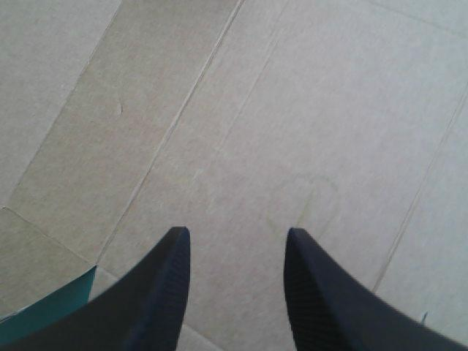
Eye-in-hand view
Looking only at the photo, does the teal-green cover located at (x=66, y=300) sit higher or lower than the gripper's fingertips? lower
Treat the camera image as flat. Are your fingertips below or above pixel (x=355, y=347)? above
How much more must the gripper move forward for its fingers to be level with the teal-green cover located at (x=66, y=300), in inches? 4.4 inches
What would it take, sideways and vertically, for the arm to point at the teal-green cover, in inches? 4.9 inches left; 4.7 inches down
